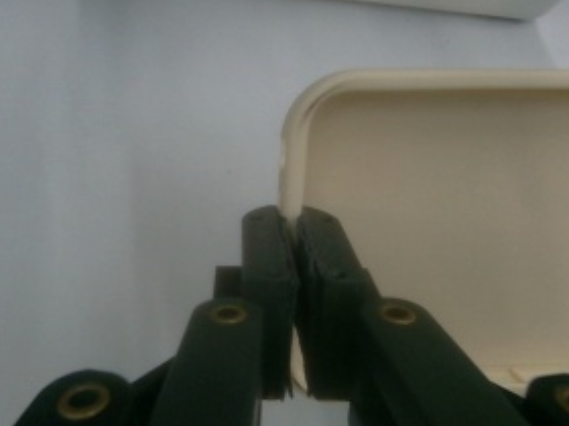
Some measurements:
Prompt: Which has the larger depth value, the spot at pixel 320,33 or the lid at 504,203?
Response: The spot at pixel 320,33

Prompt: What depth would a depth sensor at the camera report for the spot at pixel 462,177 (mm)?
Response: 141 millimetres

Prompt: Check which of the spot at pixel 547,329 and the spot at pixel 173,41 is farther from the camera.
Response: The spot at pixel 173,41

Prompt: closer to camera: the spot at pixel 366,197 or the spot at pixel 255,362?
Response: The spot at pixel 255,362

